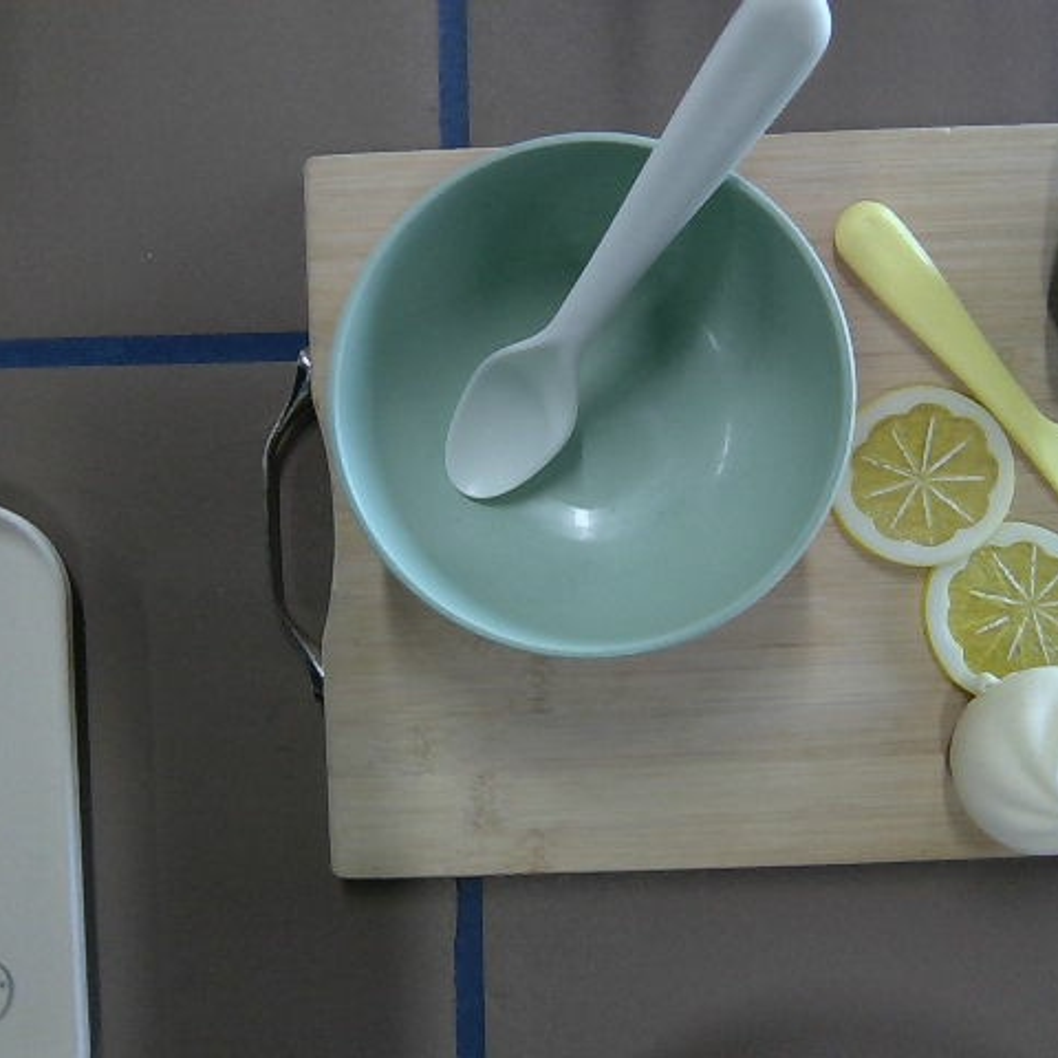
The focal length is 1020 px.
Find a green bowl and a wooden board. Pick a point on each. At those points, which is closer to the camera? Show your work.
Green bowl: at (688, 490), depth ≈ 30.9 cm
Wooden board: at (781, 739), depth ≈ 34.1 cm
Depths: 30.9 < 34.1
Closer: green bowl
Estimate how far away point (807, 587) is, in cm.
34.0
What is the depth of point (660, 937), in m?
0.35
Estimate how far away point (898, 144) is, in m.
0.34
